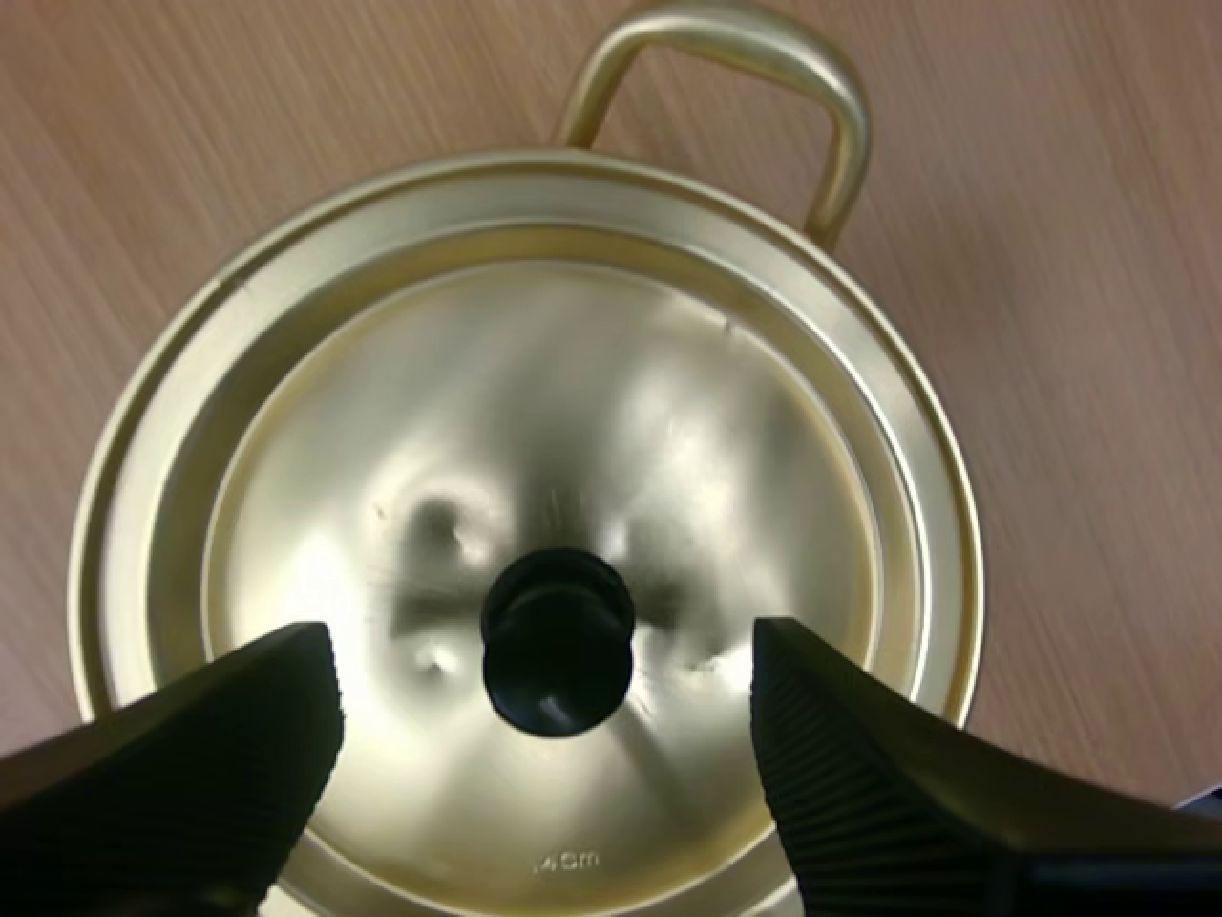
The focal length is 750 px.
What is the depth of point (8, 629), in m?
0.20
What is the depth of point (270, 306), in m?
0.14
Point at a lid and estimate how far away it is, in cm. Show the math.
Location: (562, 354)
Endpoints: (96, 459), (959, 459)
Size in pixels = 959 - 96 = 863 px
Physical size ≈ 16.4 cm
Depth = focal length · physical size / size in pixels = 750 · 16.4 / 863 = 14.3 cm
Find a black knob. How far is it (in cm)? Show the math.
Location: (558, 621)
Endpoints: (485, 642), (629, 642)
Size in pixels = 629 - 485 = 144 px
Physical size ≈ 2.4 cm
Depth = focal length · physical size / size in pixels = 750 · 2.4 / 144 = 12.5 cm
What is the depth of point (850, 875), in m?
0.08
